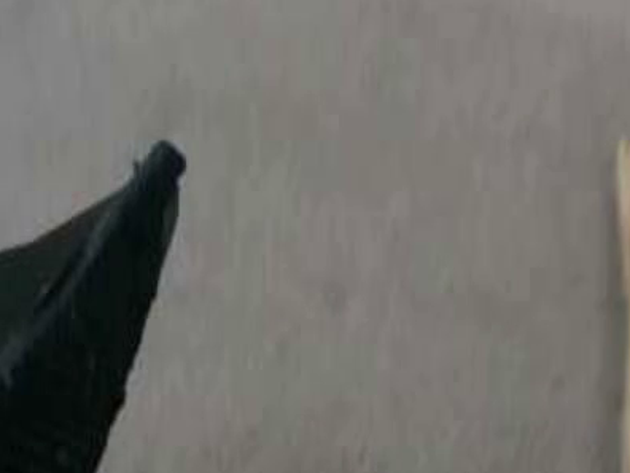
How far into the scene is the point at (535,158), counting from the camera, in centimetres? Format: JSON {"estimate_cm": 37.6}
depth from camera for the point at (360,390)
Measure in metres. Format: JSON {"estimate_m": 0.332}
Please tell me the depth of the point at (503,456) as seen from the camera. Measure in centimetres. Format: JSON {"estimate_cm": 30.5}
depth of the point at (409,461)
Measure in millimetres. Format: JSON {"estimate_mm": 312}
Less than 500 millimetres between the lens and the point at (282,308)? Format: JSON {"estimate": true}
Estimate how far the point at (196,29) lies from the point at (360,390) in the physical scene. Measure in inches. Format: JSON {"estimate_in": 8.4}
